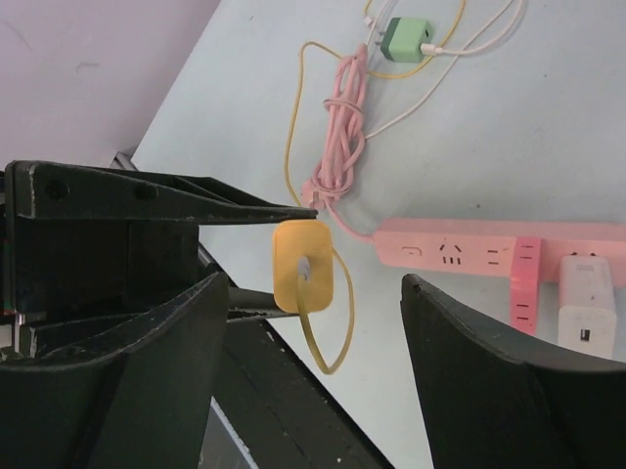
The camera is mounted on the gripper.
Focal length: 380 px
<question>Looking at the image, how far left or right of the fingertips is the white adapter located at (588,317)? Roughly is fine. Don't use digits.</question>
<answer>right: eighteen centimetres</answer>
<question>Along the gripper's forward direction, how far do the fingertips have left to the white adapter located at (588,317)? Roughly is fine. Don't use digits.</question>
<answer>three centimetres</answer>
<question>How far is the pink power strip located at (522,251) from the end effector fingertips? Roughly is fine. Don't use digits.</question>
<answer>nineteen centimetres</answer>
